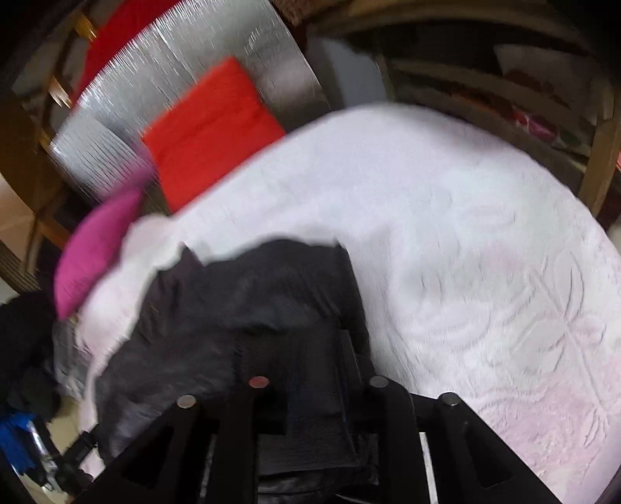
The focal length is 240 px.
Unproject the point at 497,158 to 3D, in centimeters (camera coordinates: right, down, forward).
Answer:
(21.5, -13.4, 19.4)

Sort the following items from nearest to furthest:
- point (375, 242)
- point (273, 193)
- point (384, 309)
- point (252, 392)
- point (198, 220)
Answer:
point (252, 392), point (384, 309), point (375, 242), point (273, 193), point (198, 220)

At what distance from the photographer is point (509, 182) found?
0.172 m

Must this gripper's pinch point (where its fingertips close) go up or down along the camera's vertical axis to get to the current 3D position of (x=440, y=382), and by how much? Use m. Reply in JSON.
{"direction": "down", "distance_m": 0.036}

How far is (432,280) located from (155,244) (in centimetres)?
52.3

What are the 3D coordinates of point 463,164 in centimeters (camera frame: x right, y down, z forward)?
(16.5, -12.0, 20.9)

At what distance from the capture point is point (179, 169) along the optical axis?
1.736 ft

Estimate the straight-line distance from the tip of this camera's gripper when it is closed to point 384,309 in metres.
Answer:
0.073

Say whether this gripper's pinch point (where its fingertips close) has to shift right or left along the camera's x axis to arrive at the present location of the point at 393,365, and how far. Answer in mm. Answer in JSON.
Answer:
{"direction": "right", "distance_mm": 55}

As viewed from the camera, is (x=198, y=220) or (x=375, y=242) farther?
(x=198, y=220)

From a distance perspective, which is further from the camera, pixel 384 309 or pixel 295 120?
pixel 295 120

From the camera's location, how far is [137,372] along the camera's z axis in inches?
8.08

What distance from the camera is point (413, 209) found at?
0.207 metres

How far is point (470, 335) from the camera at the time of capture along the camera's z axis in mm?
132

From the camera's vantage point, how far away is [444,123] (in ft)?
0.893

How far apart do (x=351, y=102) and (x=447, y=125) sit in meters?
0.534

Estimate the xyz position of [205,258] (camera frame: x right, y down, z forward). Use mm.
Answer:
(-159, -21, 321)

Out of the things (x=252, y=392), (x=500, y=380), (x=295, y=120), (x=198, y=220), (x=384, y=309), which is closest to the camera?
(x=252, y=392)

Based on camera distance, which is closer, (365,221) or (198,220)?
(365,221)

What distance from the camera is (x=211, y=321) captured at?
0.202 m

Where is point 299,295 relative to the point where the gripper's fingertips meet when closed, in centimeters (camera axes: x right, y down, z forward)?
(-1.2, -1.9, 4.9)

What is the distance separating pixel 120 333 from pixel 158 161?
1.646 ft

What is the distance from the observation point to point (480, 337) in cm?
12.7

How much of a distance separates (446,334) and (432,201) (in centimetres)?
12.6

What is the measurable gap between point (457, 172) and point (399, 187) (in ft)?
0.231

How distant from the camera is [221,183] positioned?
1.571 feet

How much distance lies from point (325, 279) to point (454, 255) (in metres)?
0.105
